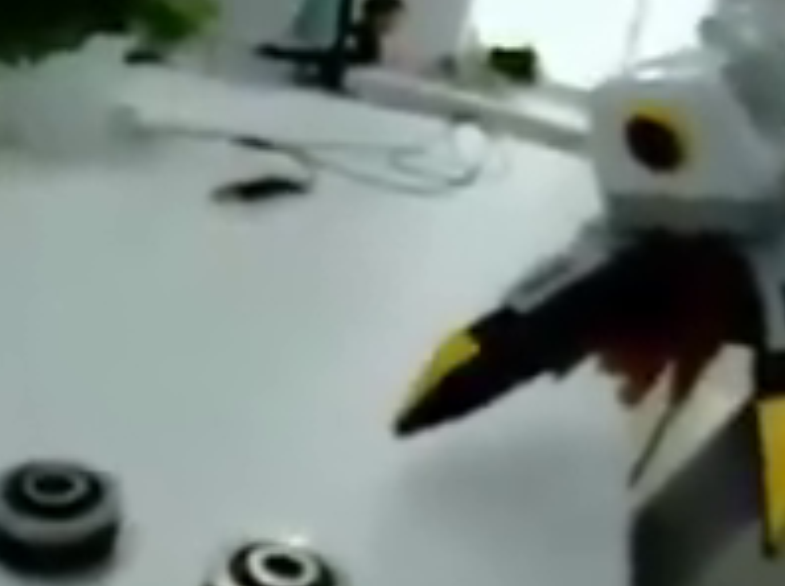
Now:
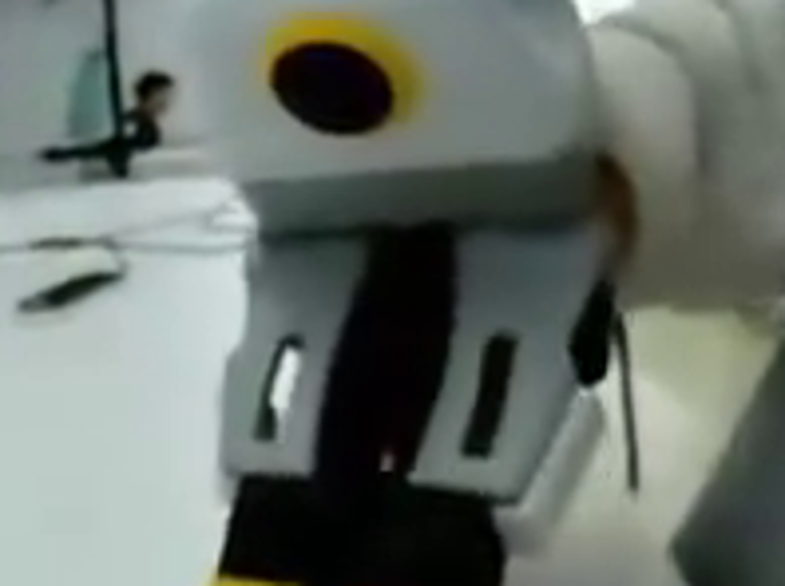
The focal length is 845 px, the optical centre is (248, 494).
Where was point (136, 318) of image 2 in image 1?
[318, 232]
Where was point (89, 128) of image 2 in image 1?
[312, 34]
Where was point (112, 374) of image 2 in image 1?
[279, 267]
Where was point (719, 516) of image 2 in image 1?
[677, 496]
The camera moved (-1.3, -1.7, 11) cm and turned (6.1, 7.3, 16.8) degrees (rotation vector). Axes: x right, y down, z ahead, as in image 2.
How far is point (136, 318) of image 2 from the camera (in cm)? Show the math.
Same point in image 1: (318, 232)
Lens distortion: too large to triangulate
Depth ~ 55.8 cm
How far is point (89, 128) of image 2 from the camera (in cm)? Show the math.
Same point in image 1: (312, 34)
Lens distortion: too large to triangulate
Depth ~ 191.7 cm
